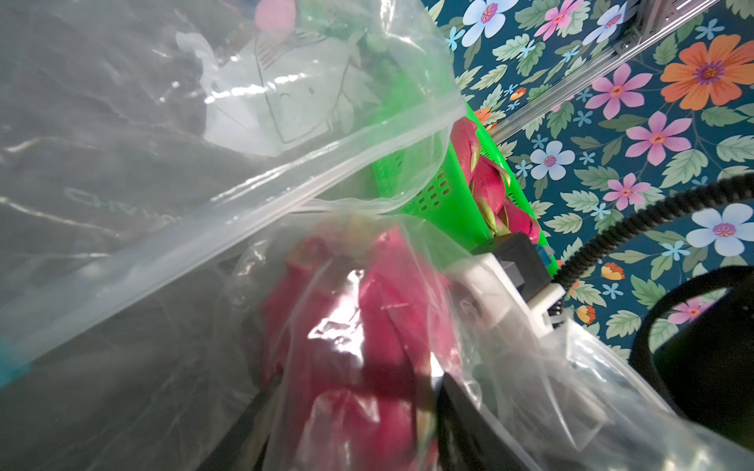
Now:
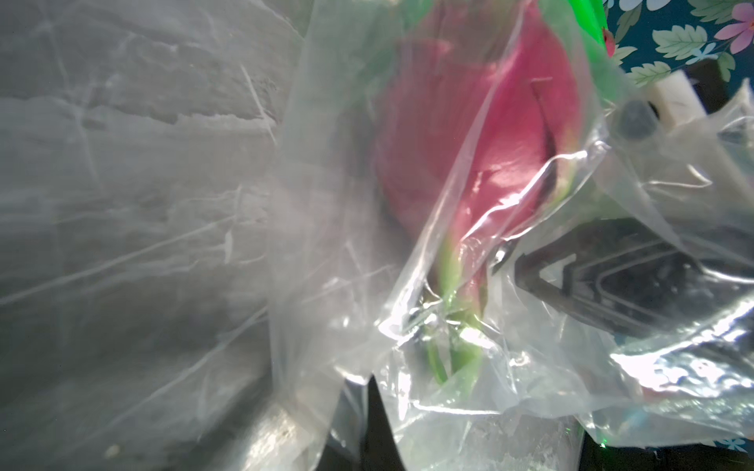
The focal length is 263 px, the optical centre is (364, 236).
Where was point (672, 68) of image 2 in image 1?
[582, 218]
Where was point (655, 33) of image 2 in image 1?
[562, 194]
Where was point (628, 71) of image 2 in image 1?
[551, 218]
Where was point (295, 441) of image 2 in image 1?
out of view
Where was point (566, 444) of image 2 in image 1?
out of view
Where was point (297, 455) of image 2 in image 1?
out of view
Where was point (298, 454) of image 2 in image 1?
out of view
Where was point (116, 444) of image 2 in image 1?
out of view
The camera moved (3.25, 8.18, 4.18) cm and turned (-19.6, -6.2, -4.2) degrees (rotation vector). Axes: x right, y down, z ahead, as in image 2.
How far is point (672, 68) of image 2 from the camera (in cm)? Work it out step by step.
Same point in image 1: (582, 218)
Lens distortion: small, but non-square pixels can throw off triangulation
Estimated depth: about 48.0 cm
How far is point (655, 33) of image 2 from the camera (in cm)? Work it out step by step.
Same point in image 1: (562, 194)
Lens distortion: small, but non-square pixels can throw off triangulation
Estimated depth: about 48.4 cm
